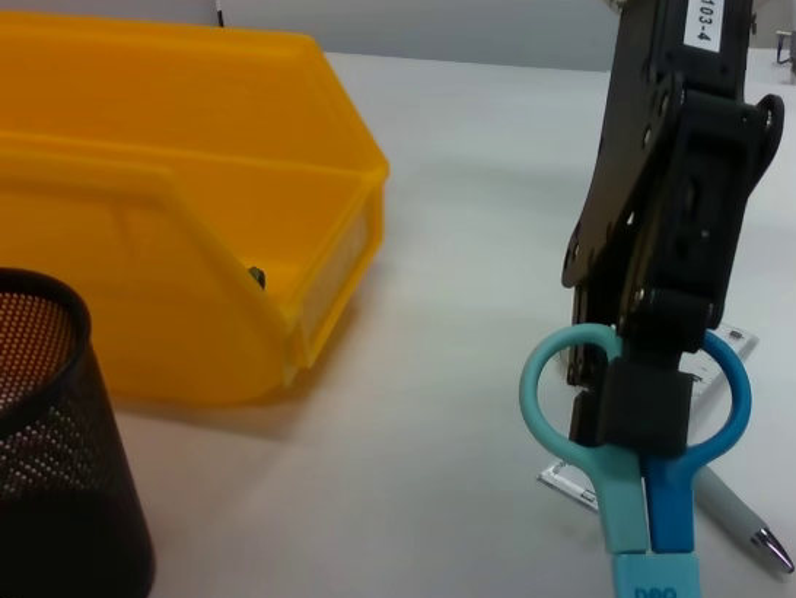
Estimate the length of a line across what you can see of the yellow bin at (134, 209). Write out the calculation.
Real size ≈ 17.3 cm
Edges: (173, 398), (198, 26)
Size in the image = √((198 − 173)² + (398 − 26)²) = 373 px
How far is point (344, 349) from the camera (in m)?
0.42
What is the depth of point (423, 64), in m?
0.72
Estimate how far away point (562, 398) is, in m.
0.39
